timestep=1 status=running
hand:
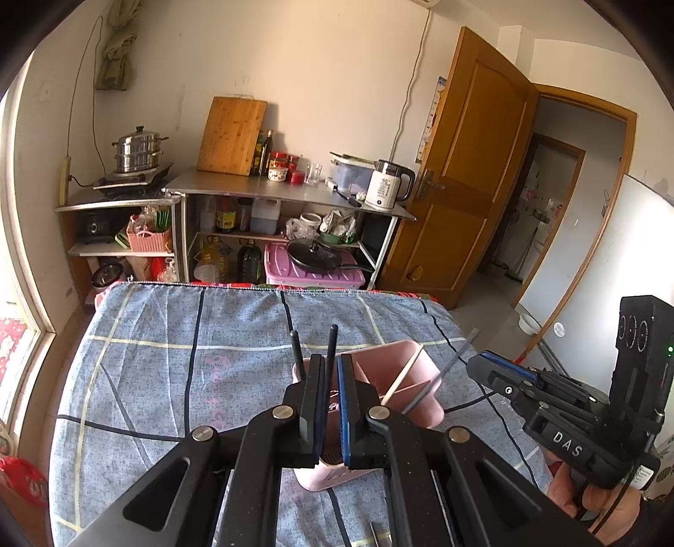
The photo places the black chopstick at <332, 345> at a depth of 13.5cm.
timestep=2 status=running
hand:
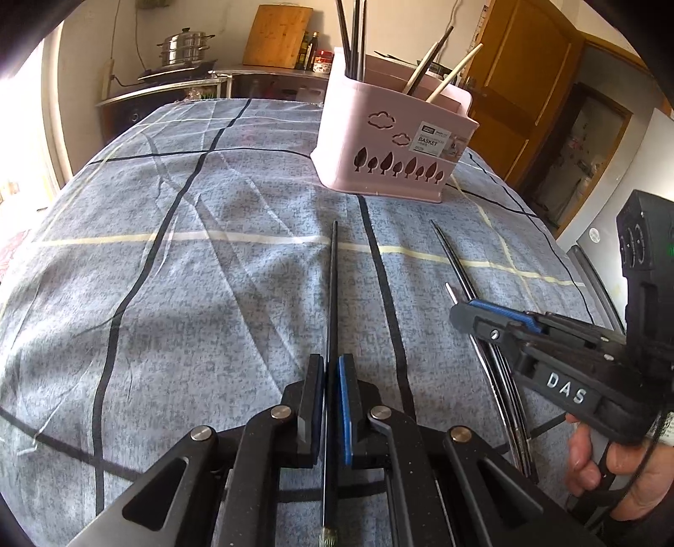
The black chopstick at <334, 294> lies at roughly 15.6cm from the camera.
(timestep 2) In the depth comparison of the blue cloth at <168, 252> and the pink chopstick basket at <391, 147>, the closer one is the blue cloth.
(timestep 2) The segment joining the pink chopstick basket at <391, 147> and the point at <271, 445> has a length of 24.2cm.
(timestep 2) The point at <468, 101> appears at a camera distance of 19.8cm.
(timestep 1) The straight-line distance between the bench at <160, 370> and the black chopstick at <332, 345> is 31.0cm.
